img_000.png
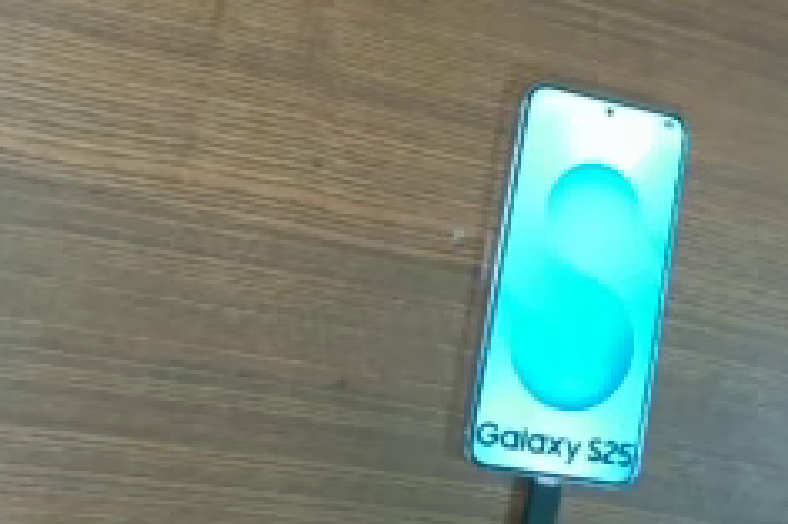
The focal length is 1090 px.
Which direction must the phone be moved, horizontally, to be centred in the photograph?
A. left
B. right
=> A.
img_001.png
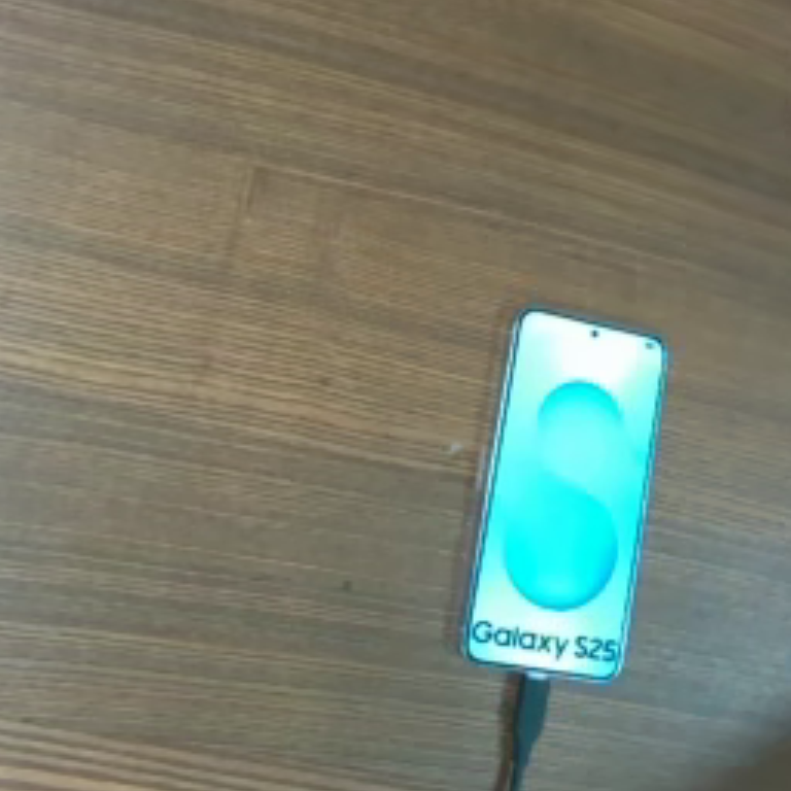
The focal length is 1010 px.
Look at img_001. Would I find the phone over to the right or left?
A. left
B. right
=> B.
